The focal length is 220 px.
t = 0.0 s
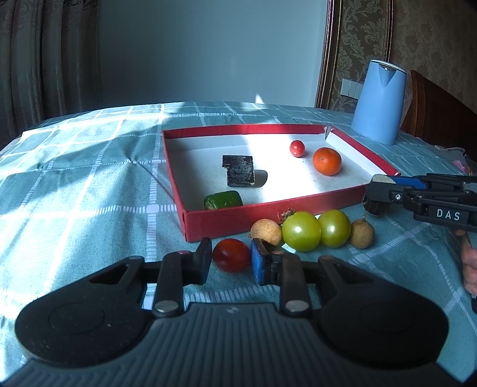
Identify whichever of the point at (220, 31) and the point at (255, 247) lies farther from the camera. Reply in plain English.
The point at (220, 31) lies farther out.
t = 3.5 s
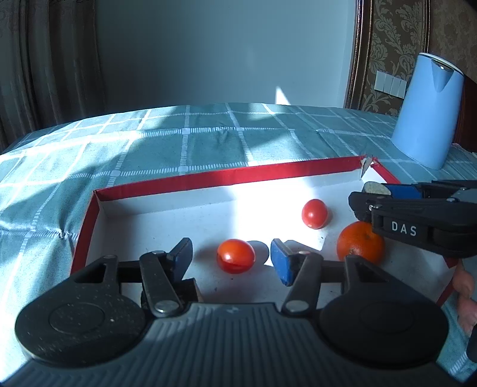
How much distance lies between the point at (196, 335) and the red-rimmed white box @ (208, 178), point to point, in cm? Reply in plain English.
My estimate is 16.7 cm.
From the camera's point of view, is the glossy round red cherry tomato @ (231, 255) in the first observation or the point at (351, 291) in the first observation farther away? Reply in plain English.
It's the glossy round red cherry tomato @ (231, 255) in the first observation.
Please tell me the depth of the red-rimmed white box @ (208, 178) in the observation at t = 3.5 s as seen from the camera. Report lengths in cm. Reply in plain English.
20.8 cm.
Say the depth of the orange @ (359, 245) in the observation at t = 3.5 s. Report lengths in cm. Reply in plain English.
About 14.6 cm.
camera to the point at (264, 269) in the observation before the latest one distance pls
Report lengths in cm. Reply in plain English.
It's 10.3 cm away.
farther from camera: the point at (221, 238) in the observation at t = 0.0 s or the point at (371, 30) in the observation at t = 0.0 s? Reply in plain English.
The point at (371, 30) in the observation at t = 0.0 s is deeper.
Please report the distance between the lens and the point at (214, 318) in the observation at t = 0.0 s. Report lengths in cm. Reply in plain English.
Close to 5.5 cm.
